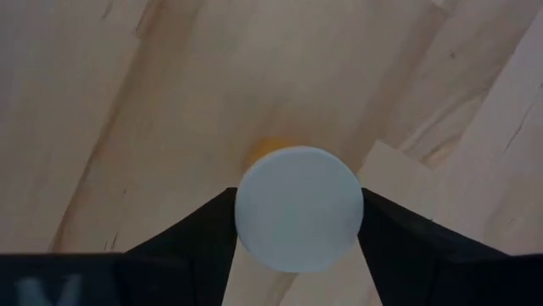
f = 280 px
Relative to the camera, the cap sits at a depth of 9.2 cm.
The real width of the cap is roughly 4.3 cm.
